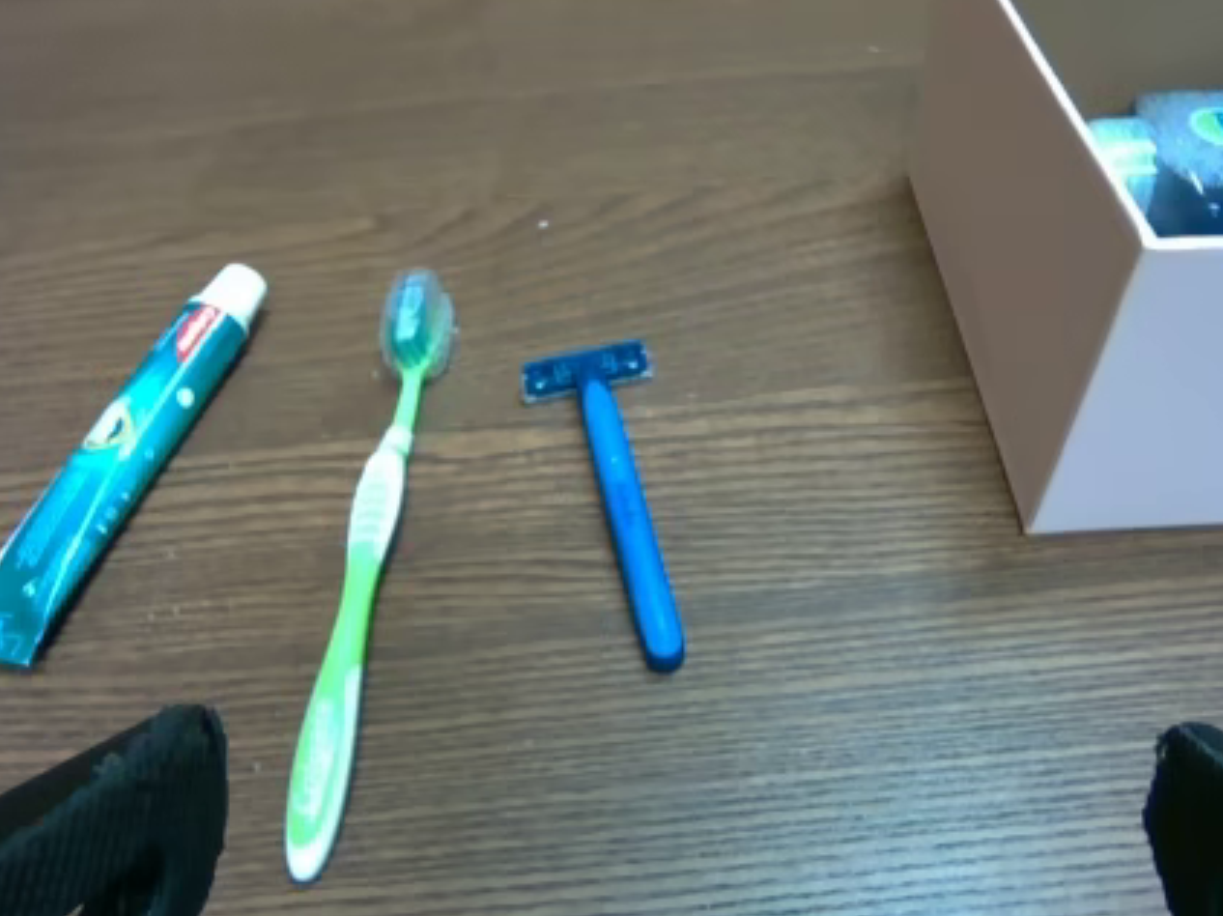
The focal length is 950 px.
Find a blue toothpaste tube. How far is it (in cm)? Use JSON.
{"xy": [13, 607], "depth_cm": 24.6}
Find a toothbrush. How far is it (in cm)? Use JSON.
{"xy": [418, 308], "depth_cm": 30.7}
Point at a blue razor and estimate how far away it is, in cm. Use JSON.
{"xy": [586, 372], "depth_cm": 30.6}
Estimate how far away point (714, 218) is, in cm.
37.1
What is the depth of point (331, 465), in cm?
29.0
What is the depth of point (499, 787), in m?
0.222
